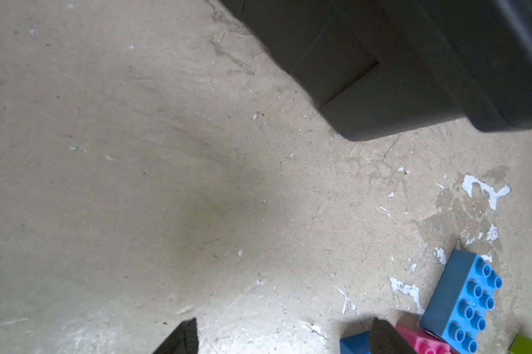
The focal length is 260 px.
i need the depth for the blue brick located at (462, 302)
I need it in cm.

approximately 18.2 cm

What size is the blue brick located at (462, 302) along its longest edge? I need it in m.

approximately 0.061 m

